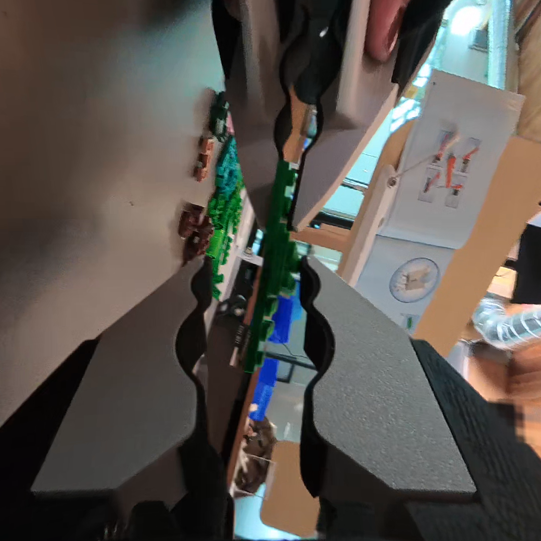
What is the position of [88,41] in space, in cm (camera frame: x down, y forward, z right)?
(-5.4, 9.8, -4.4)

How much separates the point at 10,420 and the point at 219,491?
65.9cm

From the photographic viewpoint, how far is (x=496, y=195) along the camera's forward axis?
1.730 feet

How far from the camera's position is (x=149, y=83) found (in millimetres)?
140

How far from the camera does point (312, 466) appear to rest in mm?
75

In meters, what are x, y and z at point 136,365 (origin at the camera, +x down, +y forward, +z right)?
(0.021, 0.085, -0.029)

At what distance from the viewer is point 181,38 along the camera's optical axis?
16.1 centimetres

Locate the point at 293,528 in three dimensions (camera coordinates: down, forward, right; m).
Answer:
(1.040, 1.545, 0.089)

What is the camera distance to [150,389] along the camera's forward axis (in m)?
0.08

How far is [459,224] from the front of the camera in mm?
522

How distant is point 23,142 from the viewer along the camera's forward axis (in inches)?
3.26

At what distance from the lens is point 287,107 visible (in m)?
0.15

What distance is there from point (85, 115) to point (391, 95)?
0.327ft

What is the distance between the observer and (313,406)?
0.08 metres
